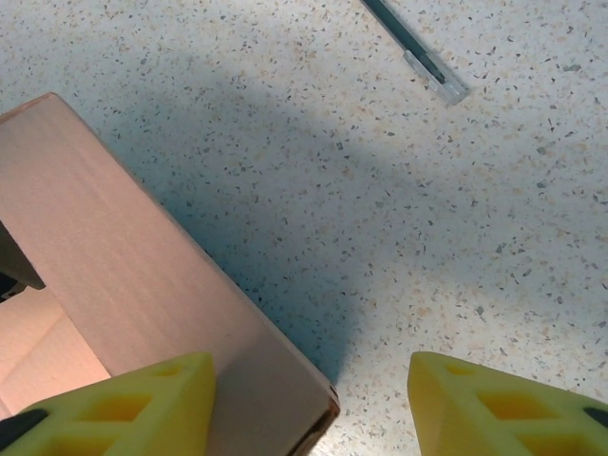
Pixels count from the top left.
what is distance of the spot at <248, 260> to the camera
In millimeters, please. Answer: Roughly 214 mm from the viewpoint.
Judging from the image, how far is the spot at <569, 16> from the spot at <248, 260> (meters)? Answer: About 0.210 m.
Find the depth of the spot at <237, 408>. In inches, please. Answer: Depth: 3.7 in.
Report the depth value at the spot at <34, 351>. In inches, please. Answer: It's 9.0 in away.
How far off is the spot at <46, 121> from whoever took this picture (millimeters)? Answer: Somewhere near 131 mm.
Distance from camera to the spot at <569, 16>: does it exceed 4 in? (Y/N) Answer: Y
